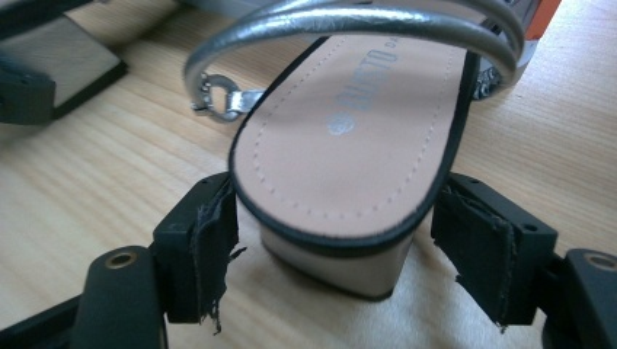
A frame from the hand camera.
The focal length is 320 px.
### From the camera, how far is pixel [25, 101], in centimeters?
14 centimeters

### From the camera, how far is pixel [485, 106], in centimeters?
14 centimeters

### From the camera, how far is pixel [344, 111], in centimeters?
8 centimeters

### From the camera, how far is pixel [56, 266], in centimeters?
12 centimeters

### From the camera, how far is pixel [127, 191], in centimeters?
14 centimeters

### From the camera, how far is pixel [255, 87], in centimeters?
16 centimeters

